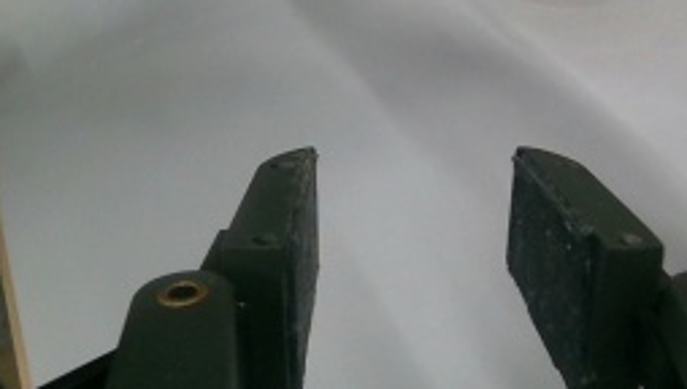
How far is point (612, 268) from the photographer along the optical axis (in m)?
0.069

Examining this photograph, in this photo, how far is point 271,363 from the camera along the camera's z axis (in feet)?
0.250

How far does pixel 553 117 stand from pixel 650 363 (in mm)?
174

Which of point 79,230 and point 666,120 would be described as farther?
point 79,230

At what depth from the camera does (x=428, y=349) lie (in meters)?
0.189

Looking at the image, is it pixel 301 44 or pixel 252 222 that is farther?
pixel 301 44

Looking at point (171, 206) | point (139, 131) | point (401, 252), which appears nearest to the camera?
point (401, 252)

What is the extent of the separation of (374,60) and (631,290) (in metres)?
0.210

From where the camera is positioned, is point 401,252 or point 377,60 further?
point 377,60

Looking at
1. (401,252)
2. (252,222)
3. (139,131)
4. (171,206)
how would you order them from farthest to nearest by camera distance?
(139,131) > (171,206) > (401,252) > (252,222)

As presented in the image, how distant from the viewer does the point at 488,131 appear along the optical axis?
0.755ft

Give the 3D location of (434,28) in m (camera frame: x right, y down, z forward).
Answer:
(0.042, -0.077, 0.268)

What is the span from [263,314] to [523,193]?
4.8 cm

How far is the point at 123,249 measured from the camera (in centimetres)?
24.0

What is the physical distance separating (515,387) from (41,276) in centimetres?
18.6

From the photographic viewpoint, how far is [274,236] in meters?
0.076

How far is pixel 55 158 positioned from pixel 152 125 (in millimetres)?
48

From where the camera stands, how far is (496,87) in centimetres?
24.1

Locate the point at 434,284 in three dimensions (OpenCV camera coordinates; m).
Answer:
(0.031, 0.031, 0.201)

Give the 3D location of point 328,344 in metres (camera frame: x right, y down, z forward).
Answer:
(-0.005, 0.050, 0.198)

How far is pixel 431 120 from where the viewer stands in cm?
23.9

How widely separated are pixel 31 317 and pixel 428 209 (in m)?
0.158

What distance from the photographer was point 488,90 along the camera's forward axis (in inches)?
9.51
